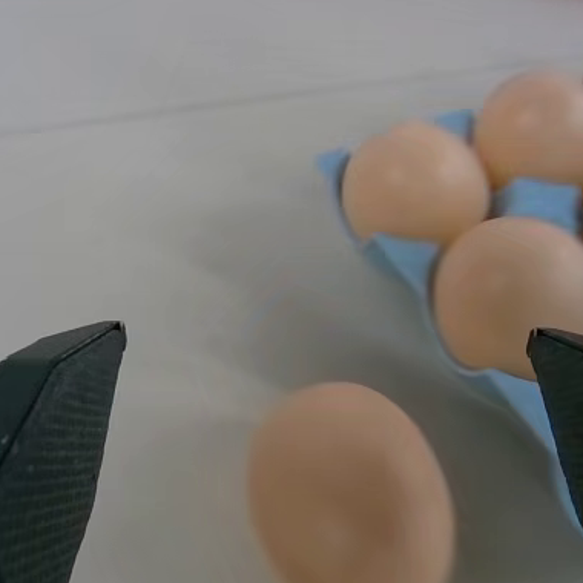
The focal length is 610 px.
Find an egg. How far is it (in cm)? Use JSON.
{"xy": [350, 497], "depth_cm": 10.5}
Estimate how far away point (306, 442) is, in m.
0.111
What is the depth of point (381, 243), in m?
0.156
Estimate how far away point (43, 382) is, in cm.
7.0
